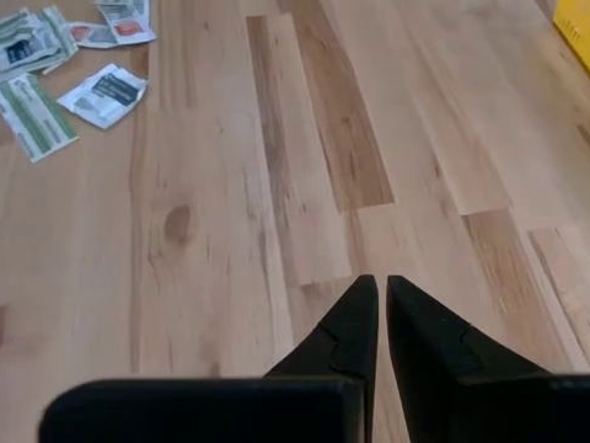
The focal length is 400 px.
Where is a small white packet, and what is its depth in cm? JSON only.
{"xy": [110, 92], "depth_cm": 31.8}
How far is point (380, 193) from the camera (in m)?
0.29
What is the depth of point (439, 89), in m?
0.35
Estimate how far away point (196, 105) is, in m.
0.32
